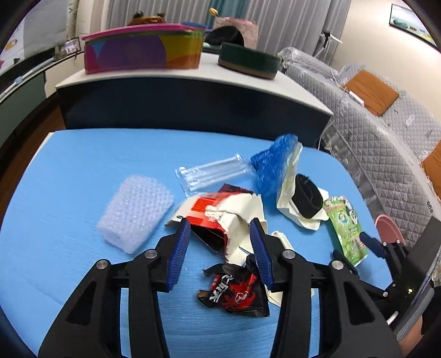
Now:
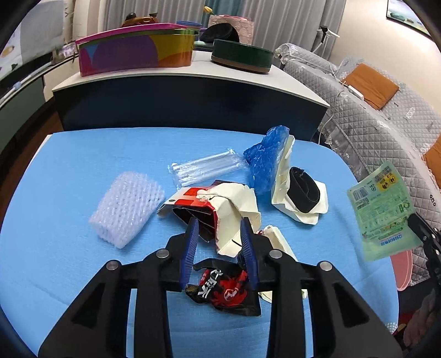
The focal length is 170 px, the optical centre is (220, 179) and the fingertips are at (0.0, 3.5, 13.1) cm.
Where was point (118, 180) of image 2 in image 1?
[126, 184]
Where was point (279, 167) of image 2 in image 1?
[286, 172]
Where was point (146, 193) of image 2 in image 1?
[155, 197]
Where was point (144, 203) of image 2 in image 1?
[154, 208]
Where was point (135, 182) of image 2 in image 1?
[144, 186]
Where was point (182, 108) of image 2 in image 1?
[189, 111]
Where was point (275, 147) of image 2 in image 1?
[283, 155]
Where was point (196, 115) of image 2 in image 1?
[203, 119]
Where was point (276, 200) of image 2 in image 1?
[281, 204]
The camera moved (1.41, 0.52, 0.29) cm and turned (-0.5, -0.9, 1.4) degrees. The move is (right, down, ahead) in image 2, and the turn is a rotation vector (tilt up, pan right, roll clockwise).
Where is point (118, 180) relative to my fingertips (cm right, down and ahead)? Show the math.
Same point in image 1: (126, 184)
Lens distortion: too large to triangulate
Depth by eye ≈ 16.5 cm
Right of the camera ≈ -11.4 cm
Down from the camera ≈ 0.1 cm
From the fingertips = (right, down, depth) - fingertips = (-11.4, 0.1, 16.5) - (0.0, 3.5, 13.1) = (-11.4, -3.4, 3.4) cm
Between the fingers? no
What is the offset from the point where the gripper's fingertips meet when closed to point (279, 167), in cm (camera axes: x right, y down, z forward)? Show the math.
Same point in image 1: (286, 172)
Lens distortion: too large to triangulate
Depth by eye ≈ 18.3 cm
Right of the camera = (x - centre x) · depth / focal length = (279 - 220) · 18.3 / 170 = 6.4 cm
Down from the camera = (y - centre y) · depth / focal length = (167 - 179) · 18.3 / 170 = -1.3 cm
From the fingertips = (right, down, depth) - fingertips = (6.4, -1.3, 18.3) - (0.0, 3.5, 13.1) = (6.4, -4.8, 5.2) cm
Between the fingers? no
